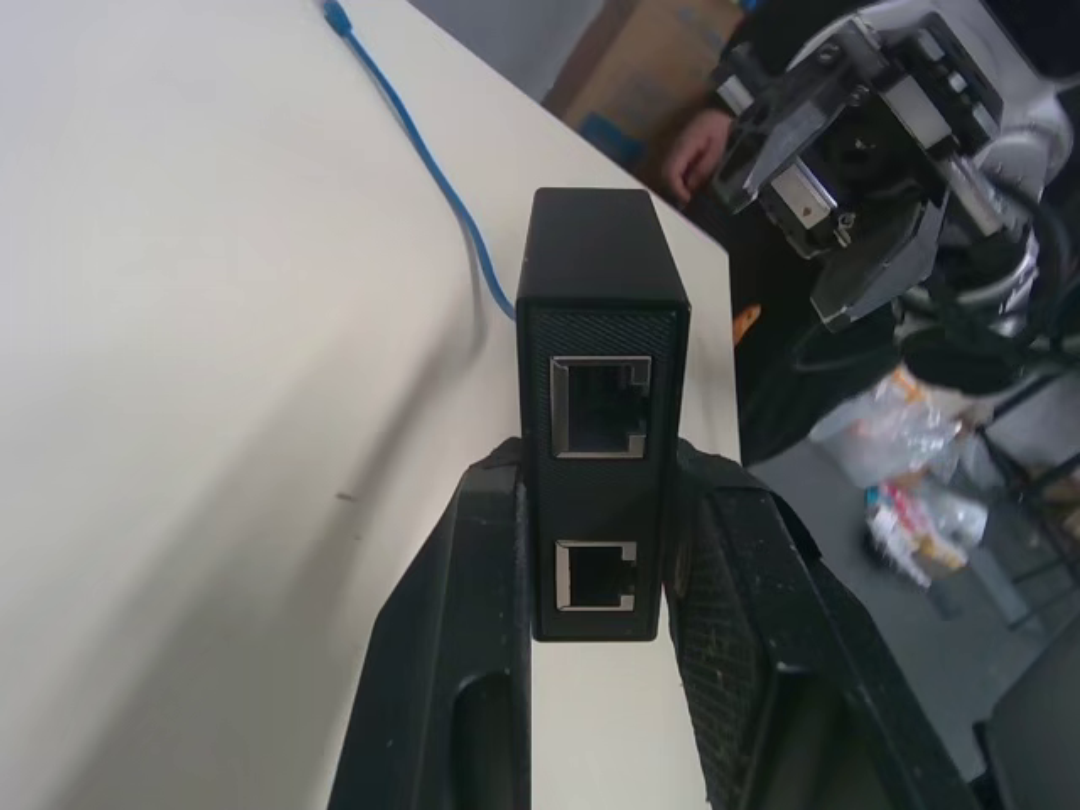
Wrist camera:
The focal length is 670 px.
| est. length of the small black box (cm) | 7 |
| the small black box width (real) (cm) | 2 |
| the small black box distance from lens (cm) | 8 |
